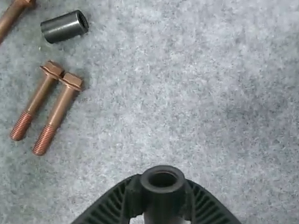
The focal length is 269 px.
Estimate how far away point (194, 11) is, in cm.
21.7
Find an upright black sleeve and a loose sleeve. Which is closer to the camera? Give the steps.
Upright black sleeve: at (162, 208), depth: about 11.6 cm
Loose sleeve: at (64, 26), depth: about 21.8 cm
Comparison: 11.6 < 21.8
Closer to the camera: upright black sleeve
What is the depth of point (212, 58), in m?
0.213
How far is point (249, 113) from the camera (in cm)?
20.8
